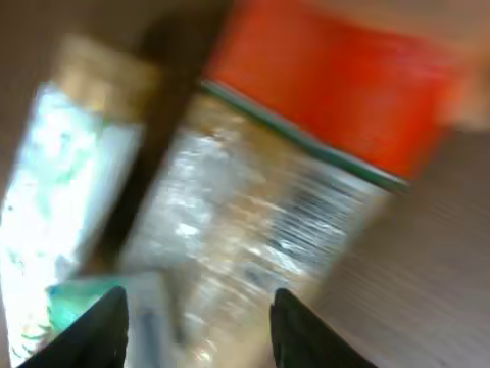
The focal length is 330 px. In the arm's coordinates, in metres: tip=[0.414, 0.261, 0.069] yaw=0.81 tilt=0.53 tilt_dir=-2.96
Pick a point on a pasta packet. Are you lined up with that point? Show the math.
Pasta packet: at (283, 205)
Spot straight below the gripper: (245, 255)
Offset right in the picture ≈ 0.015 m
Offset up in the picture ≈ 0.022 m
Picture right, in the arm's axes = (cos(yaw), sin(yaw)) = (cos(0.81), sin(0.81)) = (0.689, 0.724)
Picture up, in the arm's axes = (-sin(yaw), cos(yaw)) = (-0.724, 0.689)
Move = offset right × picture right + offset up × picture up = 0.015 × (0.689, 0.724) + 0.022 × (-0.724, 0.689) = (-0.006, 0.026) m
Goal = tip + move = (0.414, 0.261) + (-0.006, 0.026) = (0.408, 0.287) m
Distance to move = √((-0.006)² + 0.026²) = 0.027 m
Lined up (within 0.02 m)? 0.027 ≥ 0.02, so no
